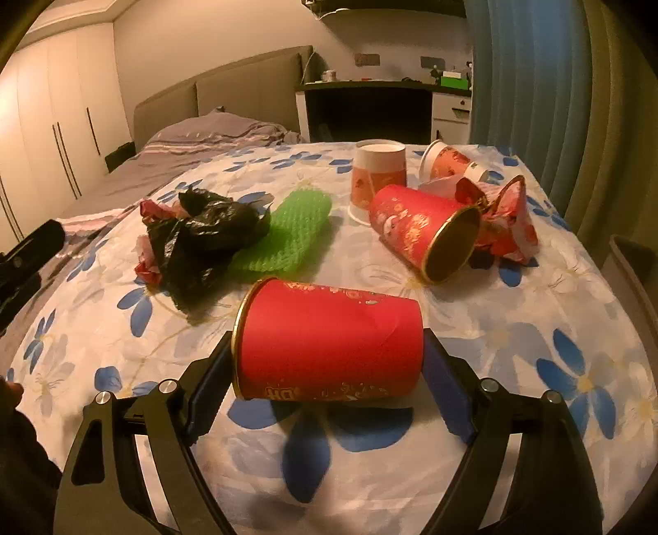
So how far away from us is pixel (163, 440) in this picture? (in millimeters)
45 mm.
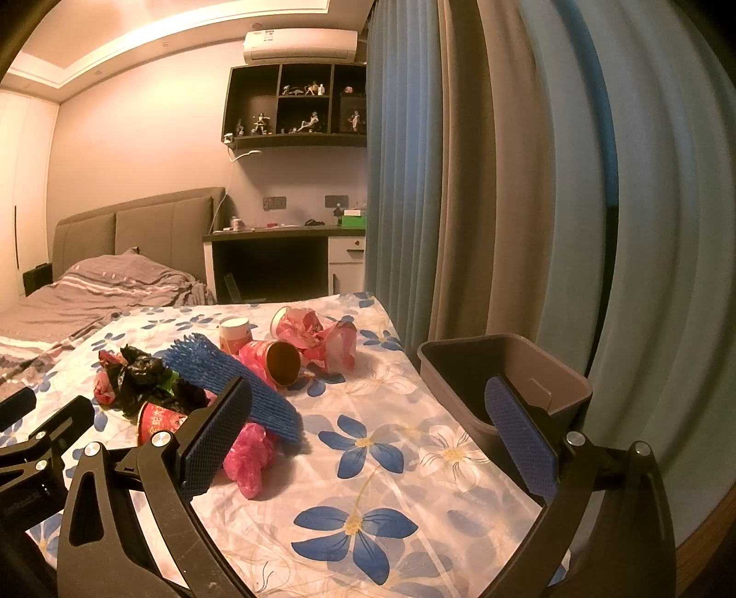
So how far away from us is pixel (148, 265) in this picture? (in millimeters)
1426 mm.
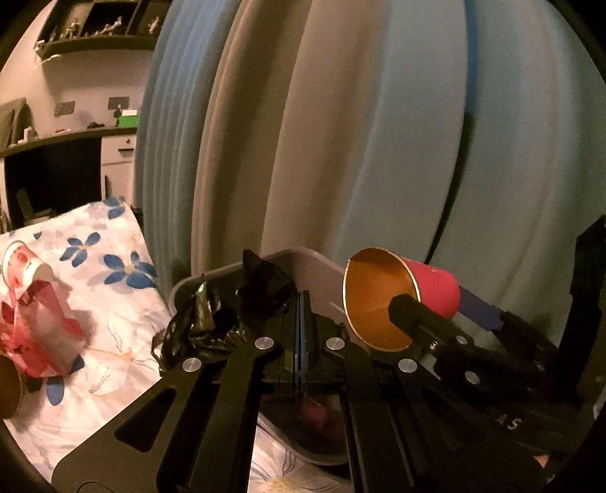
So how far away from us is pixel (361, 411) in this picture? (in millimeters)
47 mm.
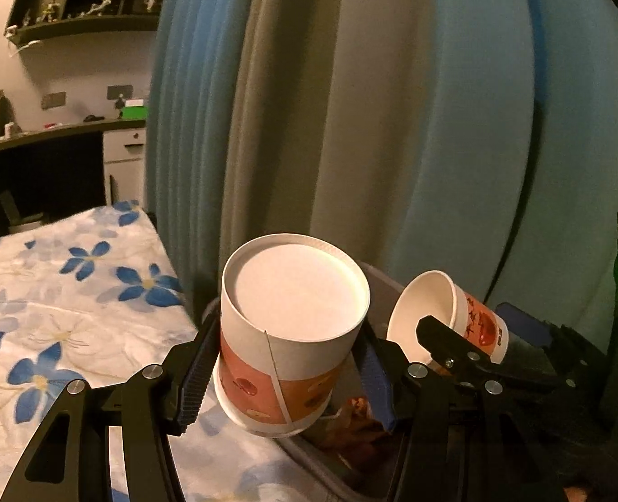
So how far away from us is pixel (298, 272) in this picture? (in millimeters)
106 mm.
